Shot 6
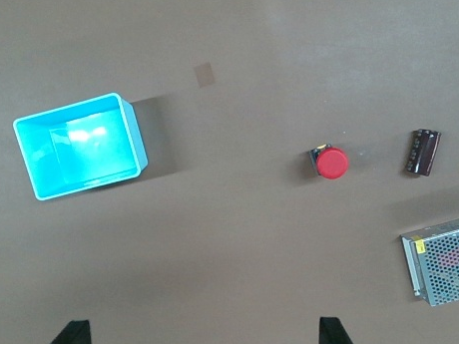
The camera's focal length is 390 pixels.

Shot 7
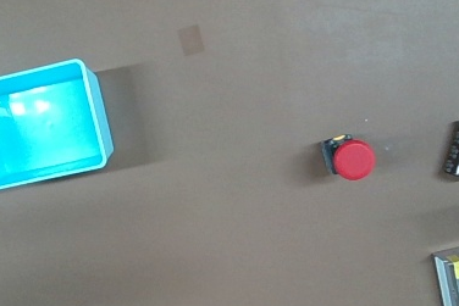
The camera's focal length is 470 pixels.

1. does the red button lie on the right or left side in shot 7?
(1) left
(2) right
2
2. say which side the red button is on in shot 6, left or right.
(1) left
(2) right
2
